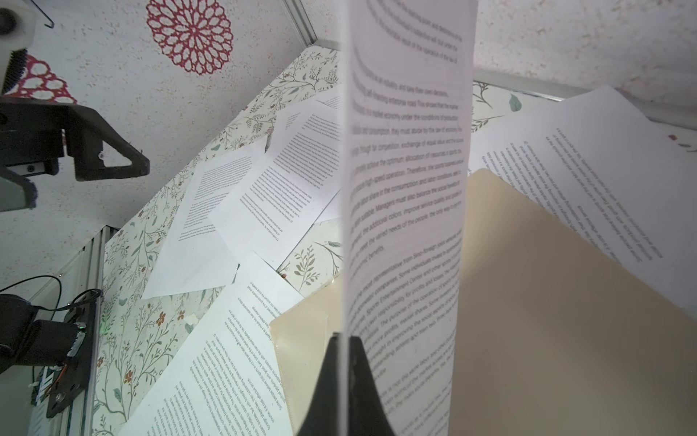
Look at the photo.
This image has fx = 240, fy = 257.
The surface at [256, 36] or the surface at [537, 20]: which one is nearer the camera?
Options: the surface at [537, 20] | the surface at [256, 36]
the surface at [537, 20]
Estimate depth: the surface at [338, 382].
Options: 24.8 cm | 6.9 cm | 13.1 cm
6.9 cm
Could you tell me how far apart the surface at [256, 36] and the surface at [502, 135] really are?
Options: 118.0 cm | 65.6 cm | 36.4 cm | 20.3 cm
65.6 cm
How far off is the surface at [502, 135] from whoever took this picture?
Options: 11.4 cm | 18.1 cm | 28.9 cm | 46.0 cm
28.9 cm
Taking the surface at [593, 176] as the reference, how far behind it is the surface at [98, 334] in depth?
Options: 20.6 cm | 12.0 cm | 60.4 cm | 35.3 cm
20.6 cm
